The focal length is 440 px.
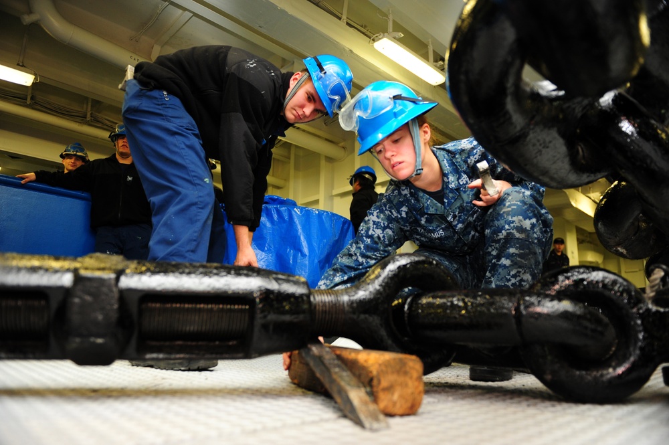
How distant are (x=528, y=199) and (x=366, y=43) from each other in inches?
165

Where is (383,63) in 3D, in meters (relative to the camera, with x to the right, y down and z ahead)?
(0.62, -2.00, 5.46)

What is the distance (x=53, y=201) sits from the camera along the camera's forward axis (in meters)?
2.73

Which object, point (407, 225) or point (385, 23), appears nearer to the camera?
point (407, 225)

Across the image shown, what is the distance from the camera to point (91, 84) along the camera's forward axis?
6.74 meters

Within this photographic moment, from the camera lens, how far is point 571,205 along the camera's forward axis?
9188mm

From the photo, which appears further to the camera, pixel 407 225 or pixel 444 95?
pixel 444 95

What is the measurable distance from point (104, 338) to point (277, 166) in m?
9.79

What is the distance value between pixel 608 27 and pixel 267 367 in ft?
4.00

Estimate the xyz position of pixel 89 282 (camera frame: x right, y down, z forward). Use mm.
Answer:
(-347, 86, 618)

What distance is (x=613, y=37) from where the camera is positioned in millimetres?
455

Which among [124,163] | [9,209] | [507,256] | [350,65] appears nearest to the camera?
[507,256]

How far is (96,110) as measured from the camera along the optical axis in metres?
8.09

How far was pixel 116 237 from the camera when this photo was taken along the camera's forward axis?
2932 millimetres

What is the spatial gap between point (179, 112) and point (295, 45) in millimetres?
3413

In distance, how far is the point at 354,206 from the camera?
493 cm

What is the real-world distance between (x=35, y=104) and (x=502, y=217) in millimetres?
8227

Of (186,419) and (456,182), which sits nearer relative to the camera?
(186,419)

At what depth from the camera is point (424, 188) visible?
1994 mm

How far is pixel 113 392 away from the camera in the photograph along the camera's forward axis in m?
0.75

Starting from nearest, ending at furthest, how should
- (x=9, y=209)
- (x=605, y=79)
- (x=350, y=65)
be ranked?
(x=605, y=79) < (x=9, y=209) < (x=350, y=65)

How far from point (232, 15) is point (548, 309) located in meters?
4.56

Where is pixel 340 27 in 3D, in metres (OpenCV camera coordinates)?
(0.07, -2.22, 4.94)
